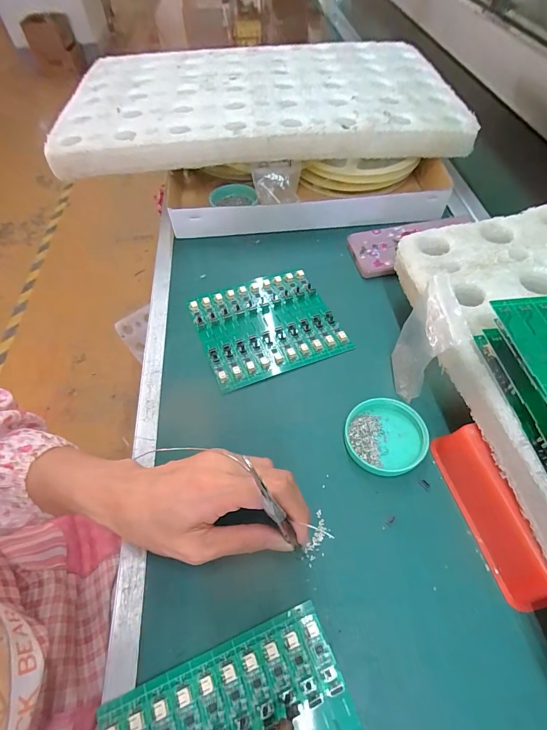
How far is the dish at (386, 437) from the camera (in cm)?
29.7
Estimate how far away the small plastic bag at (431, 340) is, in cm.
29.7
